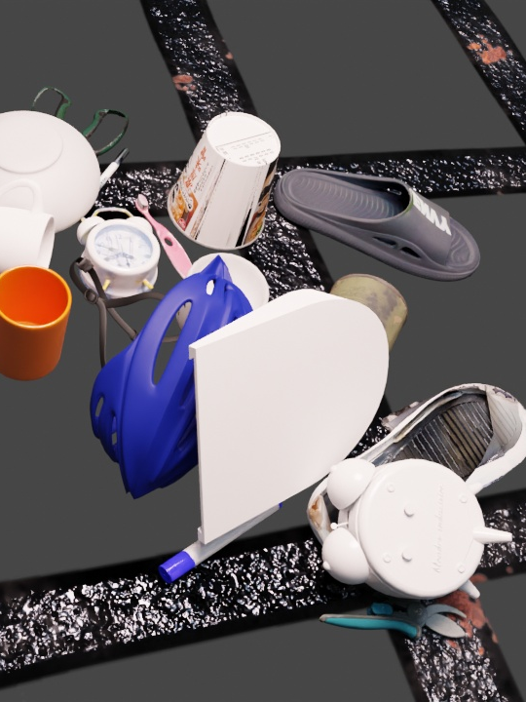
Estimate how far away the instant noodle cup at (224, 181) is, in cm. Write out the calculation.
Endpoints: (265, 121), (196, 243)
Actual size ≈ 16.5 cm
Apparent size = √((265 − 196)² + (243 − 121)²) = 140 px
Focal length ≈ 890 px
Depth = focal length × actual size ÷ apparent size = 890 × 16.5 ÷ 140 = 104.9 cm
